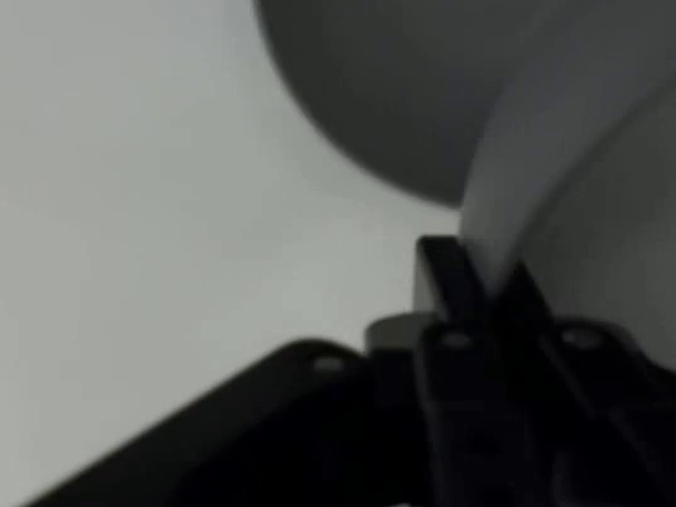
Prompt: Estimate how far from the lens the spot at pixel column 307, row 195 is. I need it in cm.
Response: 39.1 centimeters.

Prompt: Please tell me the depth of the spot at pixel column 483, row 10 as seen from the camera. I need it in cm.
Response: 35.0 centimeters.

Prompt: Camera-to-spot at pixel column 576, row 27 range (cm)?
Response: 13.8 centimeters.

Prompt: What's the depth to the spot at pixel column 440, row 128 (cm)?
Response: 37.7 centimeters.

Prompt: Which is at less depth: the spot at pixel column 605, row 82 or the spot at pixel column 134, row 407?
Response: The spot at pixel column 605, row 82.

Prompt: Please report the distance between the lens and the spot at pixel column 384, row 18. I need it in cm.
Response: 35.0 centimeters.

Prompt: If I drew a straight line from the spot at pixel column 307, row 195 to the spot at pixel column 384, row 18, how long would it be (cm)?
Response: 8.3 centimeters.

